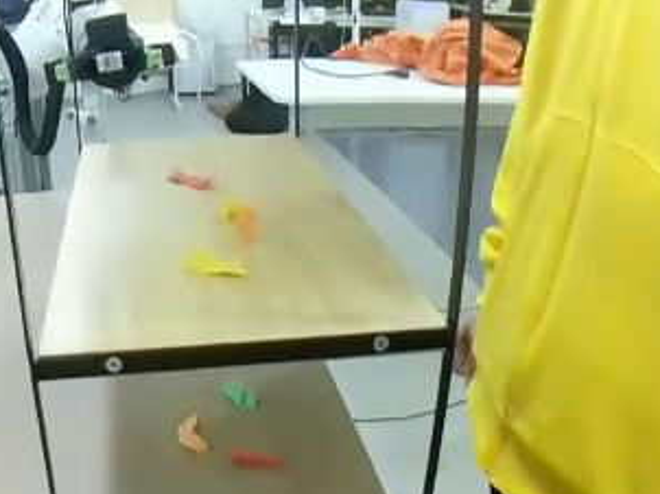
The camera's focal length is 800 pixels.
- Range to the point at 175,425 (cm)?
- 57.1cm from the camera.
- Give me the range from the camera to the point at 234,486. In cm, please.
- 49.9cm.
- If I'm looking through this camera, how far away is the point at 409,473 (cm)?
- Close to 50.7cm.
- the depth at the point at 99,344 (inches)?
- Its depth is about 15.1in.
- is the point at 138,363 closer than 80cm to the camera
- Yes.
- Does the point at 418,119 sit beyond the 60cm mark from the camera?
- Yes.
